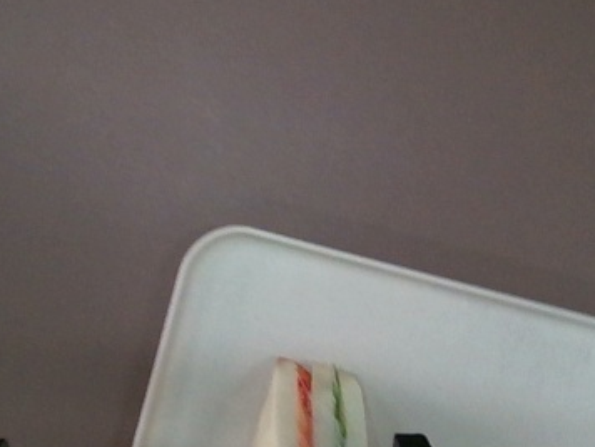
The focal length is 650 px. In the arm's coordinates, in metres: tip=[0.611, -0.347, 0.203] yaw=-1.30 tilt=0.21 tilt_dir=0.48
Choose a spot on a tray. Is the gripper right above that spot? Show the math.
Tray: pixel (539, 402)
Going straight down, the gripper lands at: (239, 315)
Offset right in the image ≈ 0.163 m
Offset up in the image ≈ -0.048 m
Image right, in the arm's axes = (cos(yaw), sin(yaw)) = (cos(-1.30), sin(-1.30)) = (0.267, -0.964)
Image up, in the arm's axes = (-sin(yaw), cos(yaw)) = (0.964, 0.267)
Move = offset right × image right + offset up × image up = 0.163 × (0.267, -0.964) + (-0.048) × (0.964, 0.267) = (-0.003, -0.170) m
Goal = tip + move = (0.611, -0.347) + (-0.003, -0.170) = (0.608, -0.517) m
Distance to move = √((-0.003)² + (-0.170)²) = 0.170 m
Lined up (within 0.02 m)? 0.170 ≥ 0.02, so no
